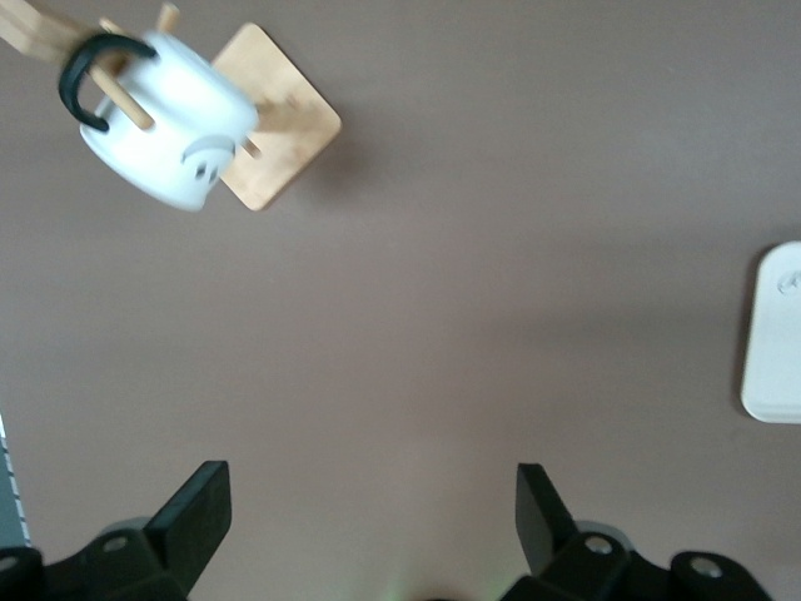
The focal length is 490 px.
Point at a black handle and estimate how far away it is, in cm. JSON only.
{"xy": [102, 43], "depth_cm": 28.7}
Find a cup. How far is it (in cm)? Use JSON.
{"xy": [177, 159], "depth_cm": 32.7}
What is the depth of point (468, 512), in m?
0.674
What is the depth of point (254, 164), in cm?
59.7
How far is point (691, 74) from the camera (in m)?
0.538
